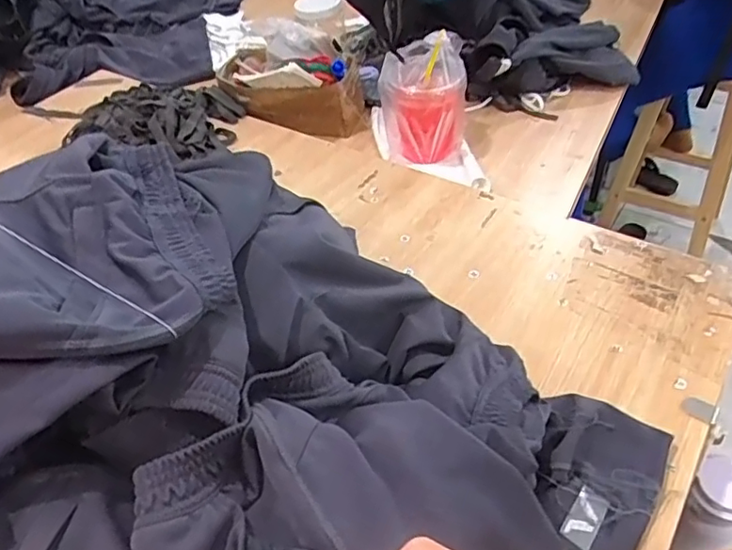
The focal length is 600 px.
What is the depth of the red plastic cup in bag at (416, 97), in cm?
94.7
